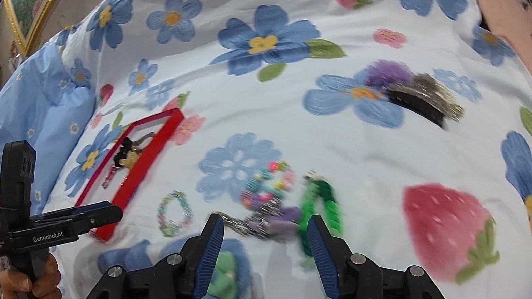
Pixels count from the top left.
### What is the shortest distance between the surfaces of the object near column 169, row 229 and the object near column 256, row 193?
Roughly 6.3 centimeters.

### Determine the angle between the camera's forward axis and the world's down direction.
Roughly 45°.

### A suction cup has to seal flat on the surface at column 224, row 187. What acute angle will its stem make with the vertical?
Roughly 0°.

